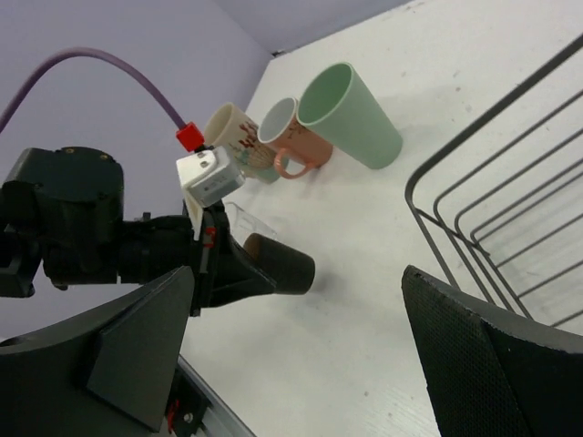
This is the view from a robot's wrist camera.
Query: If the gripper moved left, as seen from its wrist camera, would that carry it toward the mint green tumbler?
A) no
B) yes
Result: A)
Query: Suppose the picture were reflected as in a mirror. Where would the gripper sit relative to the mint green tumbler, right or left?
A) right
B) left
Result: A)
